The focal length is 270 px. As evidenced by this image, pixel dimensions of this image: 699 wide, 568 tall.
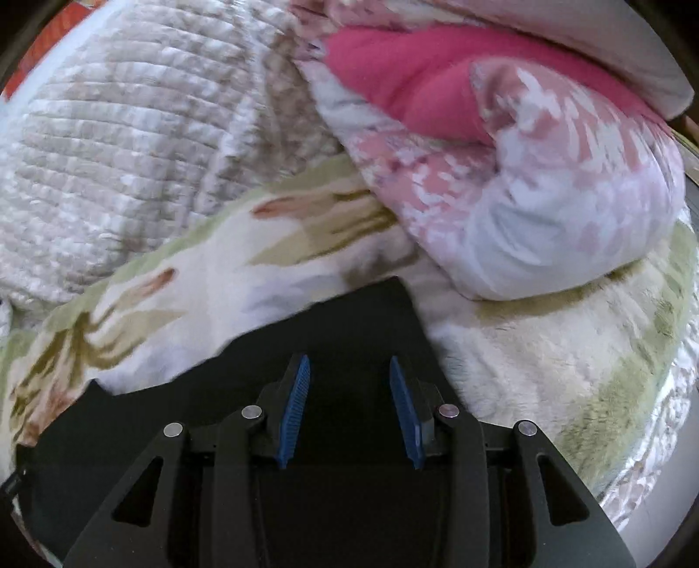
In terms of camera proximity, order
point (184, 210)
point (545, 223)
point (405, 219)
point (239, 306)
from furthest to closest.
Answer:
point (184, 210) → point (405, 219) → point (239, 306) → point (545, 223)

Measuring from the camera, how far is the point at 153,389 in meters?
0.159

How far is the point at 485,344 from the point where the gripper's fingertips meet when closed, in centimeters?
8.4

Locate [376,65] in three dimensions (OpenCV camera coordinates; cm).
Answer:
(2.7, -20.9, 18.1)

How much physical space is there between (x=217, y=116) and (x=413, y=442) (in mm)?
450

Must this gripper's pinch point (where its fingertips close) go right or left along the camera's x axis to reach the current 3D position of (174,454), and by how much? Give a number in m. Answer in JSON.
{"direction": "left", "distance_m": 0.051}

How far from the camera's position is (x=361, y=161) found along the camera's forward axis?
0.302m

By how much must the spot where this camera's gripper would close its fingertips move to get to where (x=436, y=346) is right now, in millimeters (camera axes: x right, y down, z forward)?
(53, -3, 25)

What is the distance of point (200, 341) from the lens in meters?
0.207

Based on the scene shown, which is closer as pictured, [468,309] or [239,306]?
[468,309]

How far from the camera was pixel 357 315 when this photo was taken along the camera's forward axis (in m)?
0.148

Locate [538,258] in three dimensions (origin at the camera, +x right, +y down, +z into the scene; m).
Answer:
(0.093, -0.016, 0.105)

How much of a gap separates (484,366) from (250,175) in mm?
412

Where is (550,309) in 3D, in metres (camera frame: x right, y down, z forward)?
(0.138, 0.012, 0.144)

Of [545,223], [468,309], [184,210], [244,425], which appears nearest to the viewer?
[244,425]

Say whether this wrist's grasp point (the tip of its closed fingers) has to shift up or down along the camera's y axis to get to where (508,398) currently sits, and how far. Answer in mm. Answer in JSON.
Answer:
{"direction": "down", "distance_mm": 21}

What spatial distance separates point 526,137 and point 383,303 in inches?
4.45

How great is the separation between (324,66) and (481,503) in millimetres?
422

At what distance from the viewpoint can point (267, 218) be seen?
0.276 meters

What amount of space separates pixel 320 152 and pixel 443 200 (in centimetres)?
29.3

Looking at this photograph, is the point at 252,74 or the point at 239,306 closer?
the point at 239,306

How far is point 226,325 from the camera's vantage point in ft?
0.671

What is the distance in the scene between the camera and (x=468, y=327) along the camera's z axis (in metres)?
0.158

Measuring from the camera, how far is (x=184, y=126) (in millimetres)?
290

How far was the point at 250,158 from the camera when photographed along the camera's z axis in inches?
14.20

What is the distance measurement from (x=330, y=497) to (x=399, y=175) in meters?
0.248

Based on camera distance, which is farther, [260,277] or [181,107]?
[181,107]
